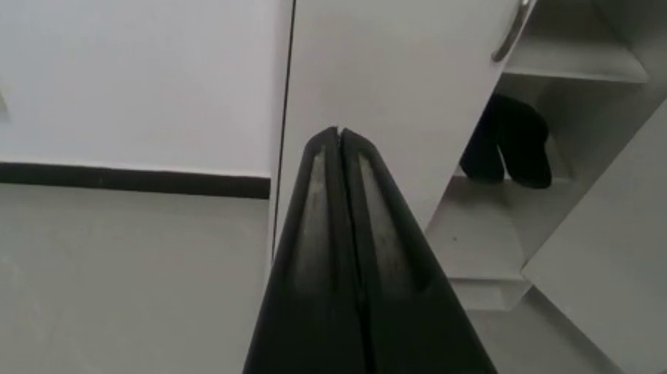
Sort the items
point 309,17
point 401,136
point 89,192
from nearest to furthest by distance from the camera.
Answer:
1. point 309,17
2. point 401,136
3. point 89,192

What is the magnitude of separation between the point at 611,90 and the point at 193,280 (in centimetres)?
90.1

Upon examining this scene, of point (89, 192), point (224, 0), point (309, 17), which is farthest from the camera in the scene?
point (89, 192)

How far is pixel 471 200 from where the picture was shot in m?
1.144

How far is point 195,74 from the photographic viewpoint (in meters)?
0.949

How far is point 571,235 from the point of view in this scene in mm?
897

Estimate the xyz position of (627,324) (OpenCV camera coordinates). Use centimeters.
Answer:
(50.3, 23.5, 86.8)

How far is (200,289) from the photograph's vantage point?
1.072 metres

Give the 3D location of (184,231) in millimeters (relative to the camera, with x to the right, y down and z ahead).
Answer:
(-365, 107, 1151)

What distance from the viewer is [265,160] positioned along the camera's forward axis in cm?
114.9

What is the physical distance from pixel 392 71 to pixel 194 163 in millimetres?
685

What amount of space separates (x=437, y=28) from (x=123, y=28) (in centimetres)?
60.7

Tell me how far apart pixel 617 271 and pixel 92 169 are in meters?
1.114

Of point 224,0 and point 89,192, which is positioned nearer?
point 224,0

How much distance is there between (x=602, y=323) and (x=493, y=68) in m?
0.571

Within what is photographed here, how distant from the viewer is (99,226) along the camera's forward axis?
1.120 m

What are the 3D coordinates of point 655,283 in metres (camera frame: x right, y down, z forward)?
(0.507, 0.151, 0.798)

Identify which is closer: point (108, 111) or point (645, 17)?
point (645, 17)

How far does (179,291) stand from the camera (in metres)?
1.060

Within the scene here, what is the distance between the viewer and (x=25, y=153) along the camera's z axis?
1087 millimetres

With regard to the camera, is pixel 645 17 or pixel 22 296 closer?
pixel 645 17

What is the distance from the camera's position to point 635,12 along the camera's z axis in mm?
771

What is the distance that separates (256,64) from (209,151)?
0.276m
